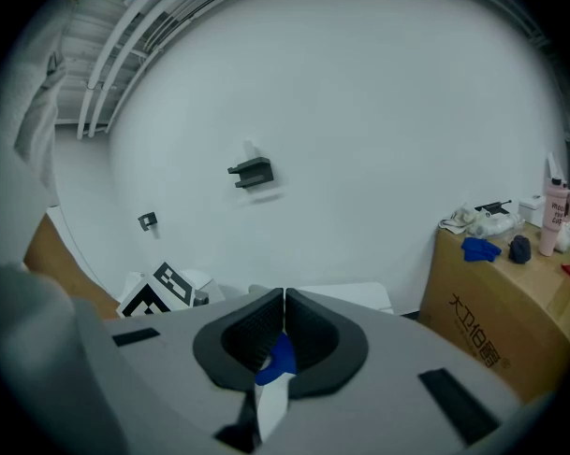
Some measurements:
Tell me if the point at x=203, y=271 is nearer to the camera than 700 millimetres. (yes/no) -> no
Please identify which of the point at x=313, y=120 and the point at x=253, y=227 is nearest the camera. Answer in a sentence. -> That's the point at x=313, y=120.
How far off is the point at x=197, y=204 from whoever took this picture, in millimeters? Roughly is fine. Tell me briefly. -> 739 millimetres.
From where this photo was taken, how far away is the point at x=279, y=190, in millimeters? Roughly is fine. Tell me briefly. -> 600 millimetres from the camera.
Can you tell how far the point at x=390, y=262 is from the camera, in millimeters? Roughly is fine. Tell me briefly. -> Roughly 562 millimetres from the viewpoint.
